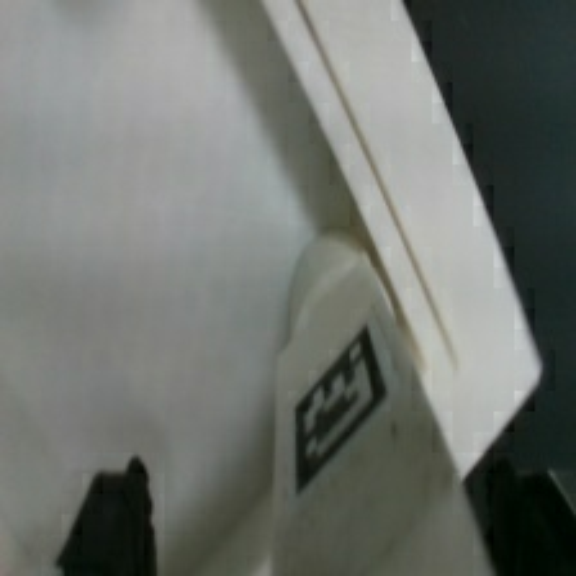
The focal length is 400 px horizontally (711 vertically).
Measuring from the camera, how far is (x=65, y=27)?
5.22 inches

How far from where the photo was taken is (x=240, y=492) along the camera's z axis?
0.17m

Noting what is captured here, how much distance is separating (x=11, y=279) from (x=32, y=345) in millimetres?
15

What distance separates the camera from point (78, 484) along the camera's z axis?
161mm

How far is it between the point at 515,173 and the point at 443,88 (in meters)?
0.03

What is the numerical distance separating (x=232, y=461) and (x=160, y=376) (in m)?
0.03

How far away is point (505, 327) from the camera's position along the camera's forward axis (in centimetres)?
12.6

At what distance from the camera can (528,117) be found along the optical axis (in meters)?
0.14

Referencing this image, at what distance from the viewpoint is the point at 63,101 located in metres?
0.14

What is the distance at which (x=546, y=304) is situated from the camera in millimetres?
157

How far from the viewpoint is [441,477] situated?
67 millimetres

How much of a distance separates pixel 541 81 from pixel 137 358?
156mm

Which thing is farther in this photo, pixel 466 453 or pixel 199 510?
pixel 199 510

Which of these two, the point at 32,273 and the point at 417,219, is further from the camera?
the point at 32,273

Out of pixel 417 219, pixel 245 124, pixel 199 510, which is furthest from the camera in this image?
pixel 199 510

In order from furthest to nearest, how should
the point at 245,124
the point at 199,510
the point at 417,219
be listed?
the point at 199,510 → the point at 245,124 → the point at 417,219

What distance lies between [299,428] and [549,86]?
11.5 centimetres

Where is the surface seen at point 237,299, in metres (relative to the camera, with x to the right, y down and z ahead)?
(-0.020, 0.003, 0.151)

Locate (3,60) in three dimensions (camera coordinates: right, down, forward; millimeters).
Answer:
(-95, -41, 133)

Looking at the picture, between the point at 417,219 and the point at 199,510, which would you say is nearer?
the point at 417,219

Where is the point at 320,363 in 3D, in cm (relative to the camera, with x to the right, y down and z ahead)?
(0.7, 1.2, 10.5)

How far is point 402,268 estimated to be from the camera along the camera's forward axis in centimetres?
12.2

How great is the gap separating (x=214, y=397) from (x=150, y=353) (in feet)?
0.08
